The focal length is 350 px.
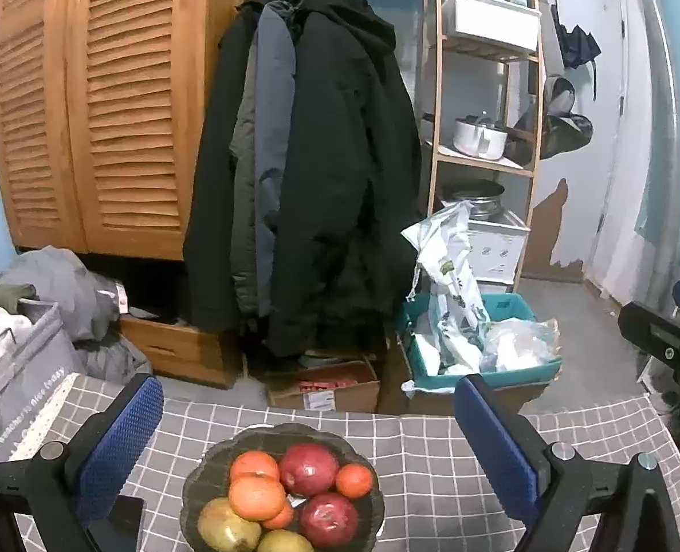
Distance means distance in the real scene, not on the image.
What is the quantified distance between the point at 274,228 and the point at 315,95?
25.6 cm

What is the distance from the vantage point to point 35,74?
1.729ft

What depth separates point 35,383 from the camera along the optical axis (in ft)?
1.31

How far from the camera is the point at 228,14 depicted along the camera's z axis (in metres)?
0.60

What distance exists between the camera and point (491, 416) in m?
0.09

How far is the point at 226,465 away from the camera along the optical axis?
15.80 inches

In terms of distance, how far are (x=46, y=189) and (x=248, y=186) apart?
63.8cm

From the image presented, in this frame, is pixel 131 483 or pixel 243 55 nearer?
pixel 131 483

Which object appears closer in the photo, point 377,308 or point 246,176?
point 246,176

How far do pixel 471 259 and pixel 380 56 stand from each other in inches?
21.52

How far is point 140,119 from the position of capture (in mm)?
613

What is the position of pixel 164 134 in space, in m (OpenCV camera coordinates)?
(-0.363, -0.301, 0.632)

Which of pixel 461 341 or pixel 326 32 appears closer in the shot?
pixel 326 32

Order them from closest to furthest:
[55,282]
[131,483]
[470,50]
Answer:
1. [131,483]
2. [55,282]
3. [470,50]

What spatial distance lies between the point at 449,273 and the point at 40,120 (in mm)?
1053

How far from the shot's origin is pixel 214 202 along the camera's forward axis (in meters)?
0.63

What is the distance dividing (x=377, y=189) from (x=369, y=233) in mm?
99

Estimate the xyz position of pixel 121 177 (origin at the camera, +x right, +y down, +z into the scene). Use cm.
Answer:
(-50.0, -23.1, 67.7)

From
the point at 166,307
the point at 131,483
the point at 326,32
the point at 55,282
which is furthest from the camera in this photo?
the point at 166,307

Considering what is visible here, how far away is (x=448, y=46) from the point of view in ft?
2.67

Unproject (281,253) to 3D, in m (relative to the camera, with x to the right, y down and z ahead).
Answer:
(-0.104, -0.039, 0.623)

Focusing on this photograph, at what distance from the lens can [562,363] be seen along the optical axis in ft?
3.91

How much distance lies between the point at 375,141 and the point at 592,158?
158.7 cm
